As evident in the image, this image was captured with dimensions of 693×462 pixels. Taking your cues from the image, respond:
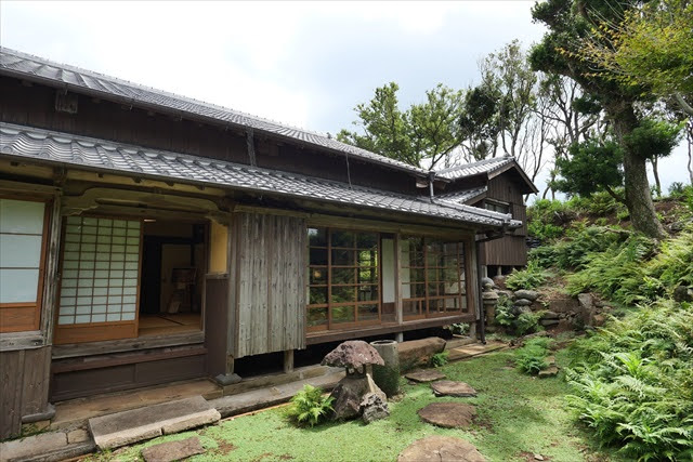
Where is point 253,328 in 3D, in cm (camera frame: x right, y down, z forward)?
(-141, 148, 547)

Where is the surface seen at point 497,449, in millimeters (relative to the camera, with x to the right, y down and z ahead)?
(1556, 2253, 3711)

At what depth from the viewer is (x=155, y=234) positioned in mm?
9555

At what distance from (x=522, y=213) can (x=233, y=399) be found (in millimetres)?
15242

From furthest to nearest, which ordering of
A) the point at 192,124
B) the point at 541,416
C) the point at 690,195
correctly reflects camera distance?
the point at 690,195 → the point at 192,124 → the point at 541,416

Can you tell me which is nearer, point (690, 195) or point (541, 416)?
point (541, 416)

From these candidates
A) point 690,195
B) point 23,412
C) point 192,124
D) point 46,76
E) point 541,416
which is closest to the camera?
point 23,412

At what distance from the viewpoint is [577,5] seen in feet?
33.8

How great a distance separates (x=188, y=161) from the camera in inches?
228

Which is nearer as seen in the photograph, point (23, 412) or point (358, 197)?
point (23, 412)

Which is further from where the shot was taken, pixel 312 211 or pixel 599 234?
pixel 599 234

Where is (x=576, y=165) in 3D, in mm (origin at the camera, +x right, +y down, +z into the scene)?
(7145, -2051, 11188)

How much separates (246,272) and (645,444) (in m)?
5.04

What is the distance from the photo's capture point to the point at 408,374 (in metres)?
6.39

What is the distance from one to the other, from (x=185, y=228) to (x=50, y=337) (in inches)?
234

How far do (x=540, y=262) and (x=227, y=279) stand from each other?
43.3ft

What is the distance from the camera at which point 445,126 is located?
74.1 ft

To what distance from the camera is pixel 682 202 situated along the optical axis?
14164mm

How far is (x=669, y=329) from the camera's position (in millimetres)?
5293

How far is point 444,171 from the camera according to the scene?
16.3m

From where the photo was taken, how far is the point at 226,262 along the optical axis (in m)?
5.57

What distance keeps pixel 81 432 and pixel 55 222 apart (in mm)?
2419

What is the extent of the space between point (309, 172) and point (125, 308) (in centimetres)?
448
